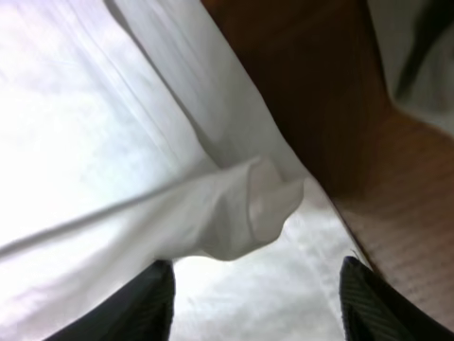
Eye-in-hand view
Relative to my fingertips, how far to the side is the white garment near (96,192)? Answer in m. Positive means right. -0.072
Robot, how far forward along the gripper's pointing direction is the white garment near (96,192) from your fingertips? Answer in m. 0.047
